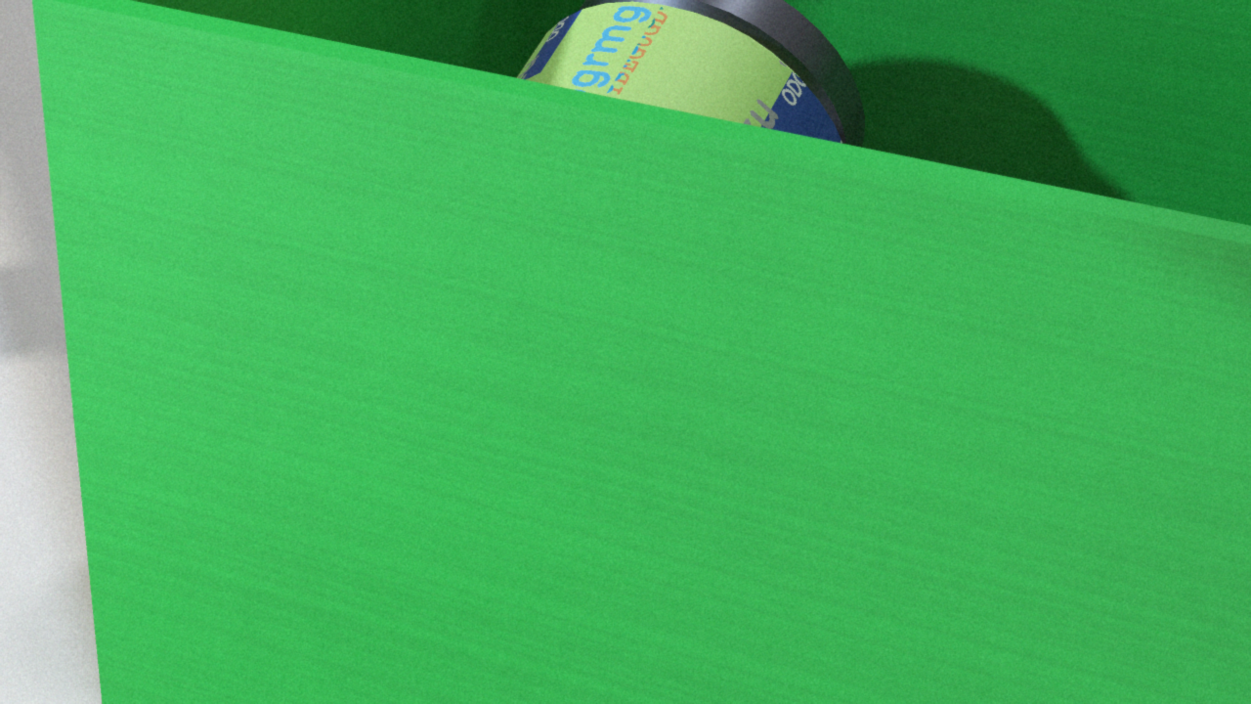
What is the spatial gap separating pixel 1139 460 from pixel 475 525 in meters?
0.127

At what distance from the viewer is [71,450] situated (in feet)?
2.299

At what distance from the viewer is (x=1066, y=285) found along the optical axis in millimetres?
357

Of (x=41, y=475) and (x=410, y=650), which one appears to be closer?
(x=410, y=650)

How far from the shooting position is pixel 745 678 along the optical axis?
41.8 centimetres

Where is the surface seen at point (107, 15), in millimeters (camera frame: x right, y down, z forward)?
(-92, -60, 413)

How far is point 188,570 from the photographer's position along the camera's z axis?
1.529 ft

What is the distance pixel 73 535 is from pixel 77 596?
31 millimetres

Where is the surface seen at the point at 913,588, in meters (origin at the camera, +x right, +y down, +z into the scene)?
(0.049, 0.040, 0.394)

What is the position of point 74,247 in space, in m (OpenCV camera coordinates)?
(-0.105, -0.020, 0.441)

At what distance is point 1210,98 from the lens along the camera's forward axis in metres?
0.537

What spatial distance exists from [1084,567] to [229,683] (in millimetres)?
187

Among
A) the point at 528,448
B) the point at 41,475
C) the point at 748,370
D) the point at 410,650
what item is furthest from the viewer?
the point at 41,475

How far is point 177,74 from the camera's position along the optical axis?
412 millimetres

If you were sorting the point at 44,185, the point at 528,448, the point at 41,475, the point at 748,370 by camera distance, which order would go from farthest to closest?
1. the point at 44,185
2. the point at 41,475
3. the point at 528,448
4. the point at 748,370

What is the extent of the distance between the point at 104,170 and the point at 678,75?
126 mm

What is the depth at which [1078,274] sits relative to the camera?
0.356m

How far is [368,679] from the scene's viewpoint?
458 mm

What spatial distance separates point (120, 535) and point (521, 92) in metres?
0.145

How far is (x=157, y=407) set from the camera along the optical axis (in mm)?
450

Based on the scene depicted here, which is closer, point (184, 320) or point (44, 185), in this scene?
point (184, 320)

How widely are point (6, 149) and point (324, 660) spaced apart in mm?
489

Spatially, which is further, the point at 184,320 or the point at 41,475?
the point at 41,475
